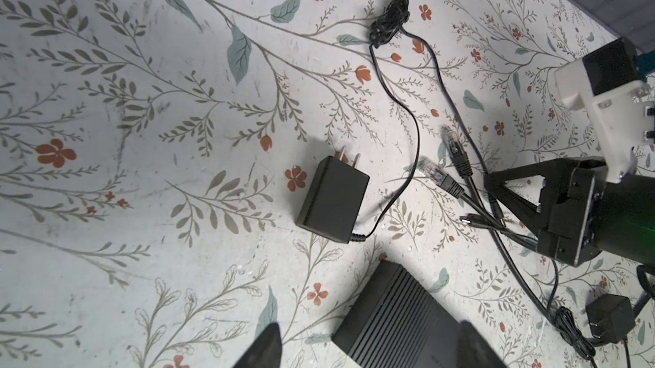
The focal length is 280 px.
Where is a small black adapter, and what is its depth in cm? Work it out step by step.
Position in the image: (332, 202)
Opposite edges: (321, 235), (348, 165)
Size in pixels = √((348 - 321)² + (235 - 165)²) = 75 px
True size ≈ 4.9 cm
Depth = focal length · true size / size in pixels = 280 · 4.9 / 75 = 18.3 cm
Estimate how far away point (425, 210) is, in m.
0.26
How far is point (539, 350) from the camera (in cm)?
29.6
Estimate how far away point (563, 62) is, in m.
0.40
